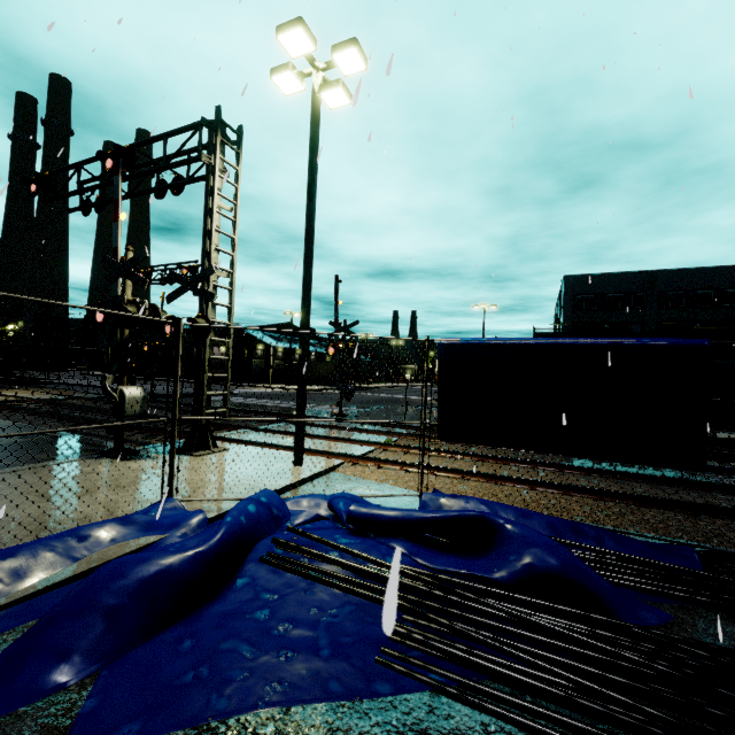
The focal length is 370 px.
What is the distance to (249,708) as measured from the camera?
2584mm

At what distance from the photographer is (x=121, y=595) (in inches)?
129

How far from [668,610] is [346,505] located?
4.18m

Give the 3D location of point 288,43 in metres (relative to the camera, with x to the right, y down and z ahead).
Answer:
(-1.78, -7.33, 8.30)

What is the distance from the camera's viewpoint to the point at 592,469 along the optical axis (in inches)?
360

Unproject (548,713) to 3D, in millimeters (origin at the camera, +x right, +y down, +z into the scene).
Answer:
(1309, 2506, 2660)

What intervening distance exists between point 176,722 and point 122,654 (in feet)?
3.08

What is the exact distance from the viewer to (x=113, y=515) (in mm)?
5555

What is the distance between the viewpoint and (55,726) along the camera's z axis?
8.11 feet

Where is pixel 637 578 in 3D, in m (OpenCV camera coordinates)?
(3.24, 2.52, 4.40)

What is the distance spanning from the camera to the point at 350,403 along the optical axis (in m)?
30.2

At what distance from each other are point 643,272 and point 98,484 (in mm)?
50323

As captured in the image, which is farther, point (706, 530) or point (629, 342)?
point (706, 530)

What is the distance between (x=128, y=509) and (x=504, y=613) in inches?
220

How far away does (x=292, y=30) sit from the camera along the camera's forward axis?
799cm

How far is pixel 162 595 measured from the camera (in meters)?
3.42

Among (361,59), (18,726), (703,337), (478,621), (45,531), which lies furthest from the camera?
(703,337)

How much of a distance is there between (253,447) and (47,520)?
561 centimetres

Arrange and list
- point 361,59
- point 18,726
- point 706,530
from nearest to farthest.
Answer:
point 18,726 < point 706,530 < point 361,59

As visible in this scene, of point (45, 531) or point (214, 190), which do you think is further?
point (214, 190)

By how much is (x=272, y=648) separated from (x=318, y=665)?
0.44 m

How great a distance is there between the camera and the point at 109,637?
9.99 ft

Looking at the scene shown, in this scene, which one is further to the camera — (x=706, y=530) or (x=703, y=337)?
(x=703, y=337)
